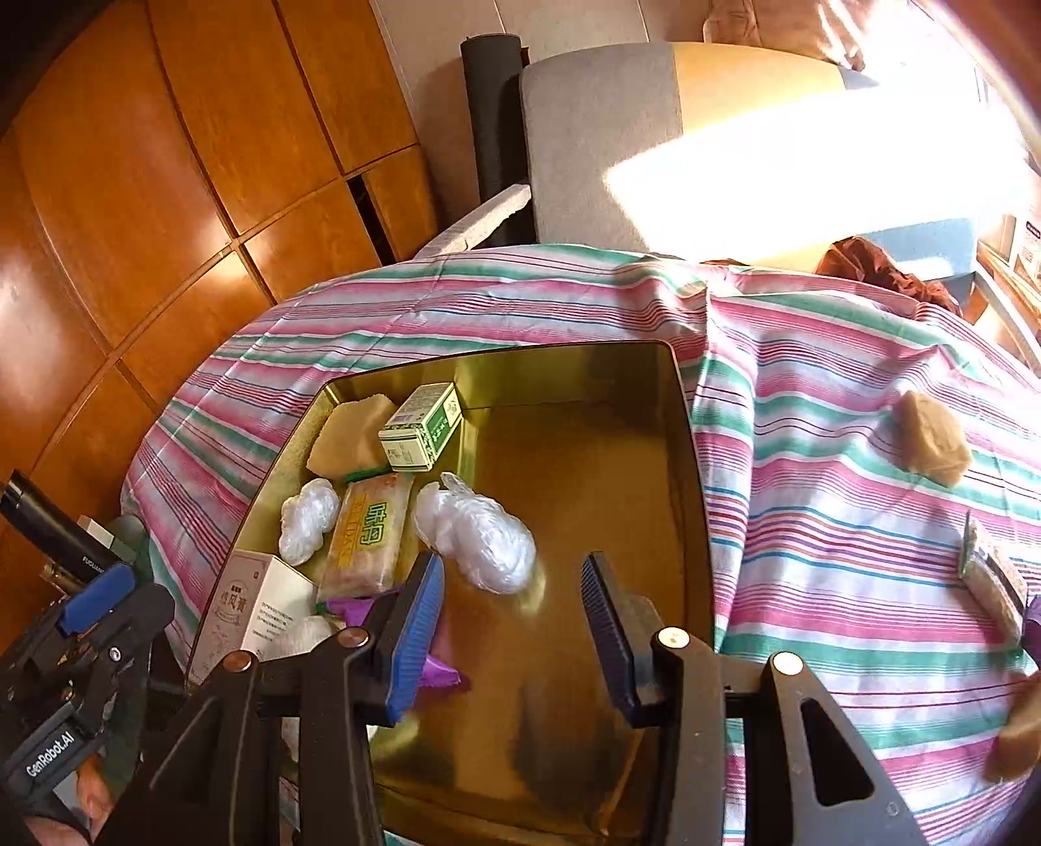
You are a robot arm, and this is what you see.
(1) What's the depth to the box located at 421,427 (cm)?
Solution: Roughly 24.9 cm from the viewpoint.
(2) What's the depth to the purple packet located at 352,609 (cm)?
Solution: Roughly 17.9 cm from the viewpoint.
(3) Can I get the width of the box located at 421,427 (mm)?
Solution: About 41 mm across.
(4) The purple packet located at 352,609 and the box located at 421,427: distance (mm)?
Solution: About 120 mm, straight-line.
